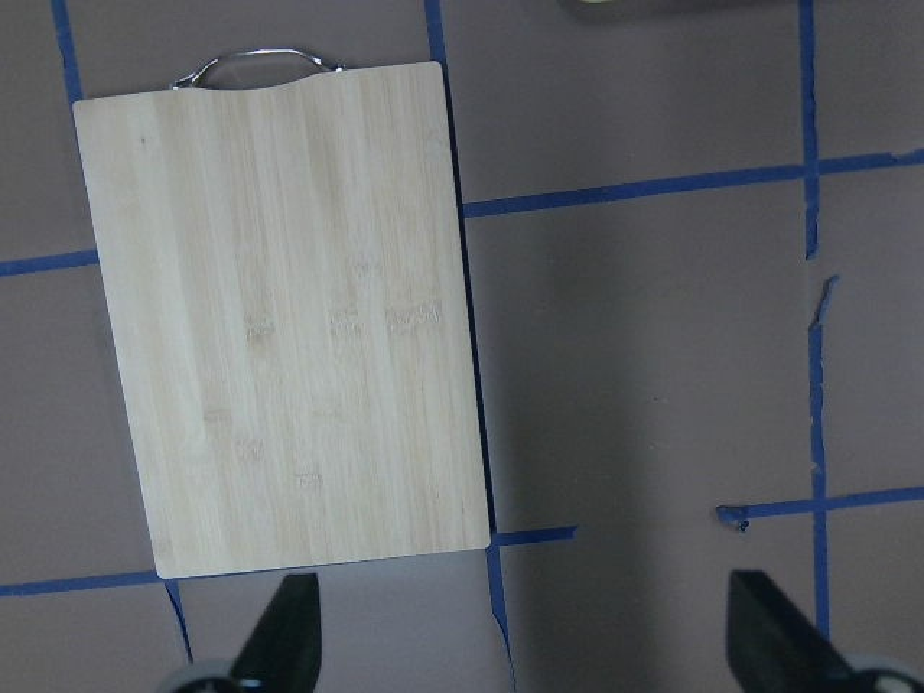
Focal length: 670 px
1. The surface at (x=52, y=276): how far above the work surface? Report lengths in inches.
0.0 in
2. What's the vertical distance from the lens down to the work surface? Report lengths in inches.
18.2 in
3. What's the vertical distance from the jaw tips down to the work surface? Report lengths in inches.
12.4 in
